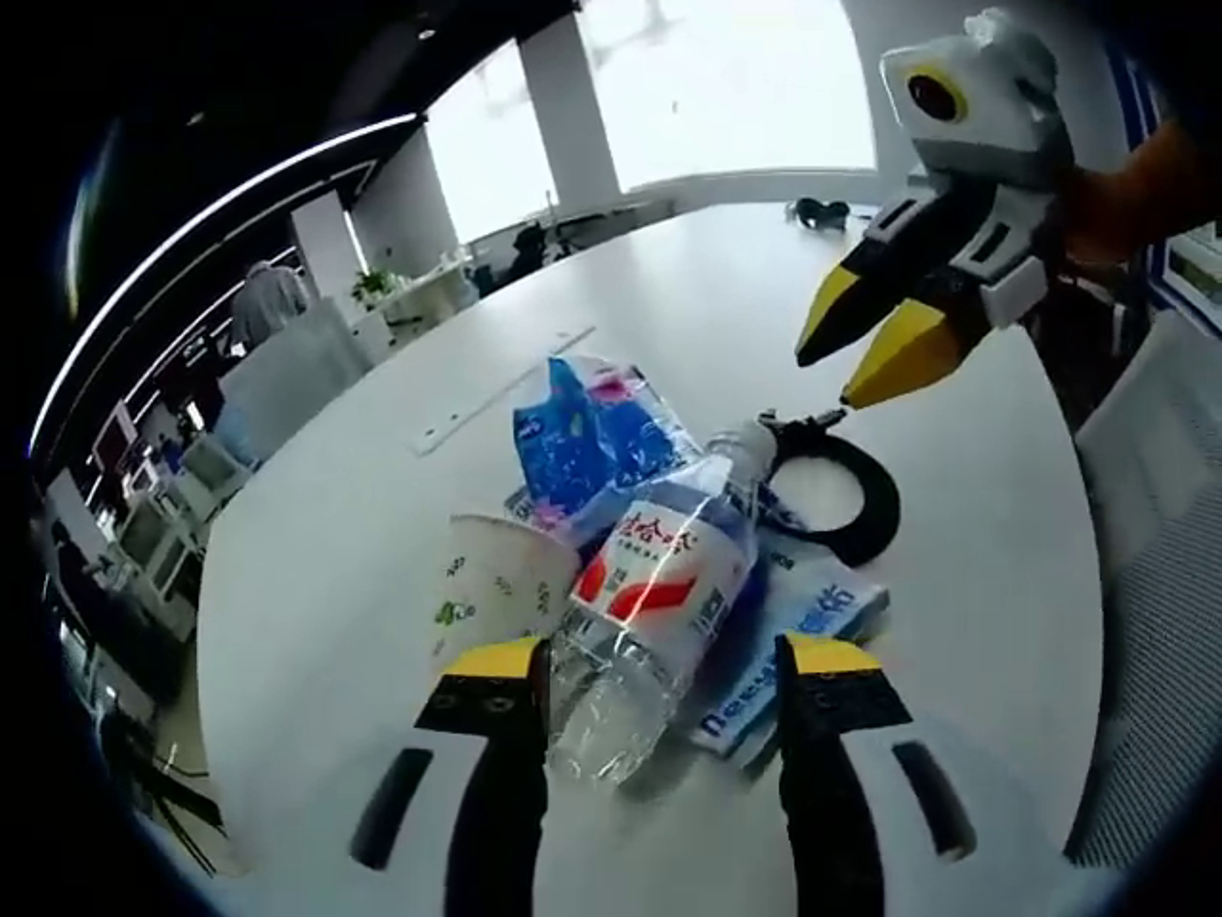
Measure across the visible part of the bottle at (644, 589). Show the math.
Real size ≈ 5.4 cm
Opposite edges: (591, 561), (716, 627)
Apparent size = √((716 - 591)² + (627 - 561)²) = 141 px
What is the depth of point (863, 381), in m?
0.125
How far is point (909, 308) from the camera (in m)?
0.113
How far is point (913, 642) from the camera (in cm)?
14.9
